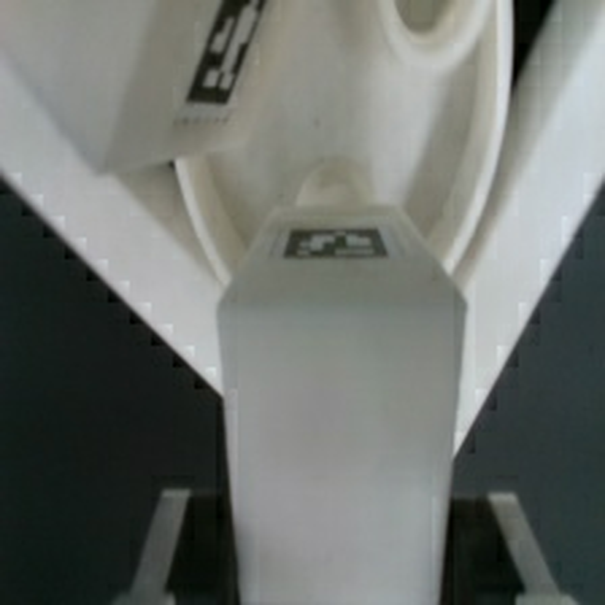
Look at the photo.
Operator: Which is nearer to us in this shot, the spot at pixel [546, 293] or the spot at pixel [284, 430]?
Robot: Pretty sure it's the spot at pixel [284, 430].
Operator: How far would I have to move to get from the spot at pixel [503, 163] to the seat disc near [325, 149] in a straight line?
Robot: ~0.058 m
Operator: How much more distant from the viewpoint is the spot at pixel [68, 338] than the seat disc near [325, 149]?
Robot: 0.033 m behind.
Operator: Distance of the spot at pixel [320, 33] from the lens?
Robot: Somewhere near 0.142 m.
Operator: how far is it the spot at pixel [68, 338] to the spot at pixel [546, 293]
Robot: I'd say 0.196 m.
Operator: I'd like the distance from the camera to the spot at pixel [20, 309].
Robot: The spot at pixel [20, 309] sits about 0.181 m away.
